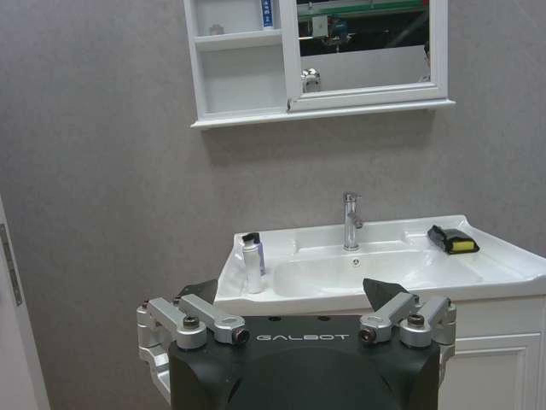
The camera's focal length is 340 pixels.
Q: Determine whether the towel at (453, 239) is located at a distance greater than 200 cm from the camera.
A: No
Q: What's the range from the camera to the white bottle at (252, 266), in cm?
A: 83.9 cm, roughly.
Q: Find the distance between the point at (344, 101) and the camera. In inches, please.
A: The point at (344, 101) sits about 39.0 in away.
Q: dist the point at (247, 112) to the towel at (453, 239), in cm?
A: Around 72.6 cm.
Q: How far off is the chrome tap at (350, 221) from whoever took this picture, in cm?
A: Around 108.6 cm.
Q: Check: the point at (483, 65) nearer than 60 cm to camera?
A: No
